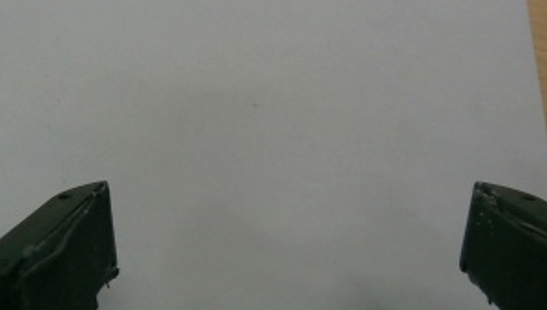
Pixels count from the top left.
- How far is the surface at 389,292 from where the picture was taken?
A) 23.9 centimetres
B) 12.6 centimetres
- B
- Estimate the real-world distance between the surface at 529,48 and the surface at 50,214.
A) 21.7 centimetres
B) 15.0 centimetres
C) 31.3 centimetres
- A
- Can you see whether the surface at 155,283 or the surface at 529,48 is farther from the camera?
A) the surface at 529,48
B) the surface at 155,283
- A
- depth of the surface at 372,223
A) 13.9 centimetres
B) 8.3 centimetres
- A
